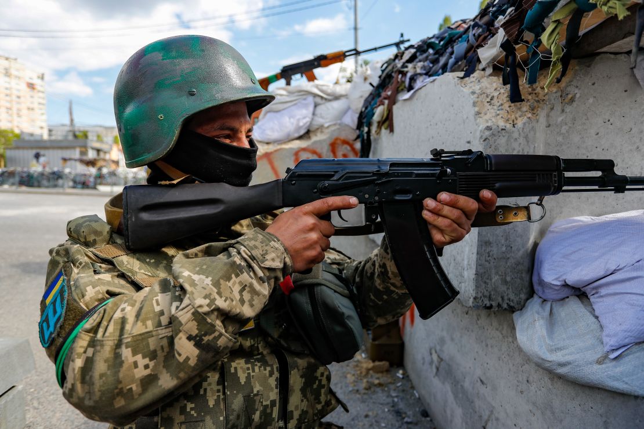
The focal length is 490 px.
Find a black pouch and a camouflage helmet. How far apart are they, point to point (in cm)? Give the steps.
Black pouch: at (326, 313), depth: about 74.7 cm
Camouflage helmet: at (177, 92), depth: about 76.8 cm
Gap in the image plane: about 41.5 cm
Depth gap = 76.8 - 74.7 = 2.1 cm
Straight-line distance = sqrt(gap in the image plane^2 + depth gap^2) = sqrt(41.5^2 + 2.1^2) = 41.6 cm
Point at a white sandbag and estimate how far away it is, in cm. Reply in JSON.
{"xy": [304, 93], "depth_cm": 238.9}
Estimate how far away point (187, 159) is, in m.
0.77
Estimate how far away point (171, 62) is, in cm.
78.1
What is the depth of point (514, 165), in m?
0.78
